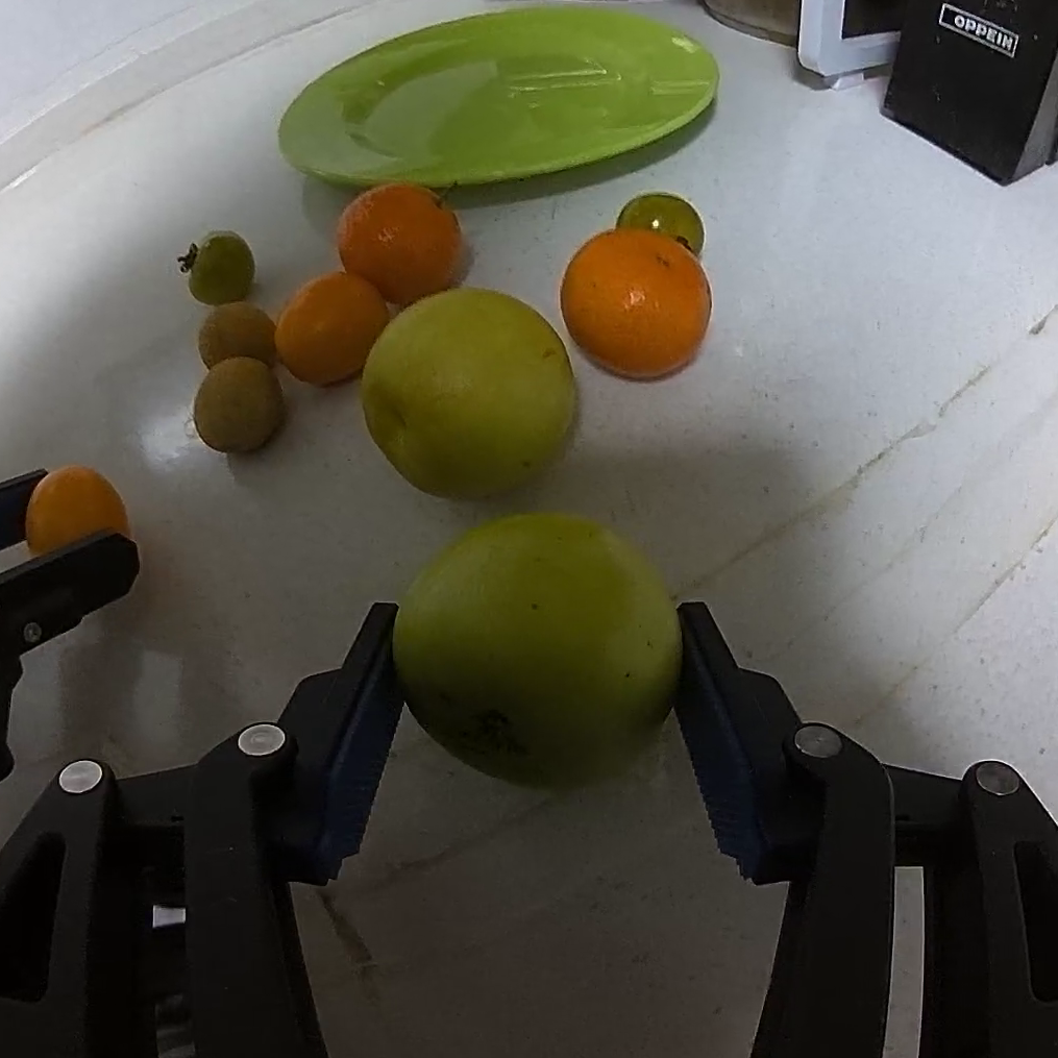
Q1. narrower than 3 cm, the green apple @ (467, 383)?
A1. No

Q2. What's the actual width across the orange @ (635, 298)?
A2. 4.1 cm

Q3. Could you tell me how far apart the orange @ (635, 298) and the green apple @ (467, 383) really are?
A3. 5.3 cm

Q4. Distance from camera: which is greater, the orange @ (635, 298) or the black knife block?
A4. The black knife block

